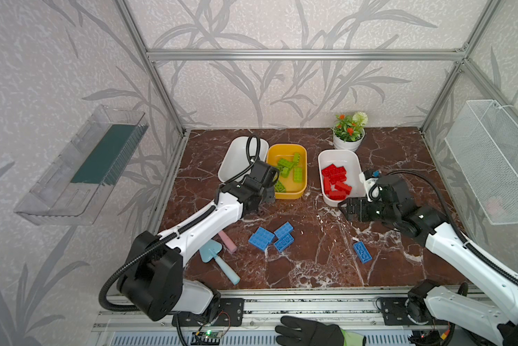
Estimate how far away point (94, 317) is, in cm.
74.4
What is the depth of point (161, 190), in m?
1.08
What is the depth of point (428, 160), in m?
1.13
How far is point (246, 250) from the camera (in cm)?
87.1
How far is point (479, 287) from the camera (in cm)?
47.3
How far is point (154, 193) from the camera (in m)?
1.05
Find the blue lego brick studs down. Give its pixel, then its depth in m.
(284, 241), 0.870 m
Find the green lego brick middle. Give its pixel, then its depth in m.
(298, 177), 1.033 m
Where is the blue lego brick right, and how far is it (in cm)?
(363, 254), 84.3 cm
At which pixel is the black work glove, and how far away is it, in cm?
(295, 336), 70.0 cm
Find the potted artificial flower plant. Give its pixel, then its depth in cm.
(348, 132), 101.7 cm
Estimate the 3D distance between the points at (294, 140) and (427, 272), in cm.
70.9
